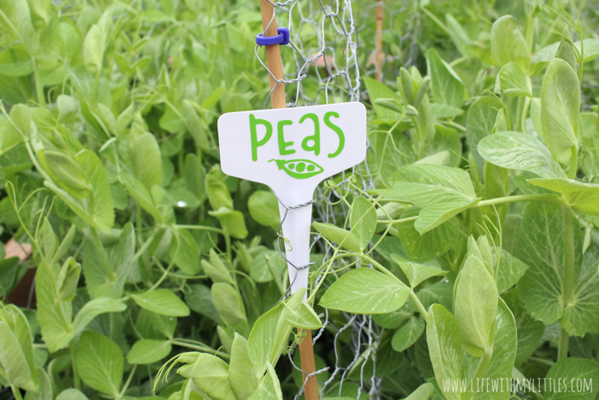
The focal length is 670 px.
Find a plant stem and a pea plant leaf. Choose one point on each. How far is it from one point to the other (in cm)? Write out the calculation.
Plant stem: at (567, 274), depth ~ 28.6 cm
Pea plant leaf: at (547, 264), depth ~ 29.7 cm
Difference across the image ~ 0.6 cm
Depth difference = 29.7 - 28.6 = 1.1 cm
Total distance = sqrt(difference across the image**2 + depth difference**2) = sqrt(0.6**2 + 1.1**2) = 1.3 cm
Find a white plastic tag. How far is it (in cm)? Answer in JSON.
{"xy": [293, 159], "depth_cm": 26.7}
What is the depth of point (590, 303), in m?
0.29
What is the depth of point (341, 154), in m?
0.27
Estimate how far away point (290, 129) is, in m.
0.26
